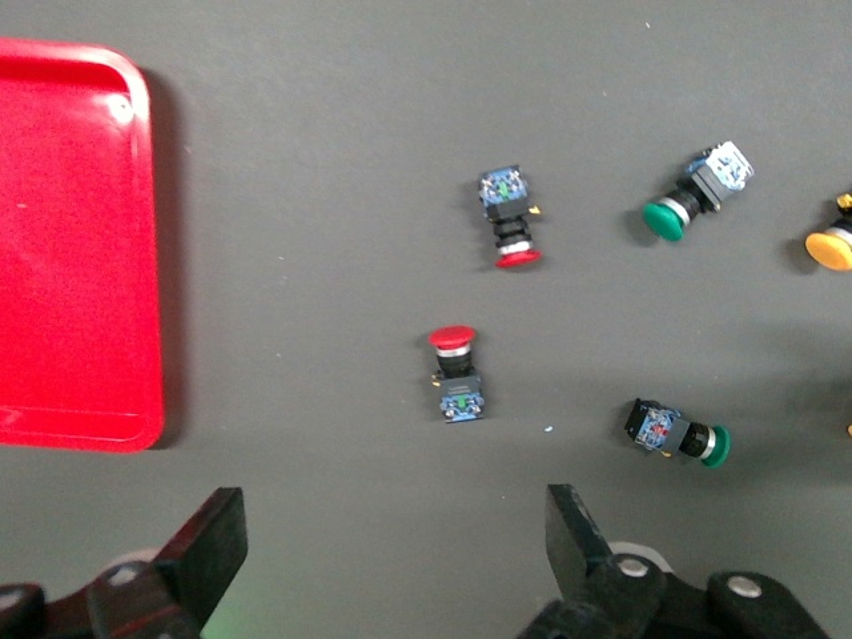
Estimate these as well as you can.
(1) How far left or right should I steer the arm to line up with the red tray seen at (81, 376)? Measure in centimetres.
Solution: Estimate: 30.9 centimetres to the left.
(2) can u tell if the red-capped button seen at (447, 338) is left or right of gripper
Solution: My answer: right.
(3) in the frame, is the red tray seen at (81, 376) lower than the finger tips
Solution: No.
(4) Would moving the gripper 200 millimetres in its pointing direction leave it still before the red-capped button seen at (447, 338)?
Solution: yes
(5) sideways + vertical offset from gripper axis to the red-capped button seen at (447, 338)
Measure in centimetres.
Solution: The gripper should go 2.5 centimetres to the right and 2.8 centimetres up.
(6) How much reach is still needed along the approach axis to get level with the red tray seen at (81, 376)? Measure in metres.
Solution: Roughly 0.303 metres ahead of the tips.
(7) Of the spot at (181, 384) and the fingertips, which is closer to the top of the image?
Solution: The spot at (181, 384) is nearer the top of the image than the fingertips.
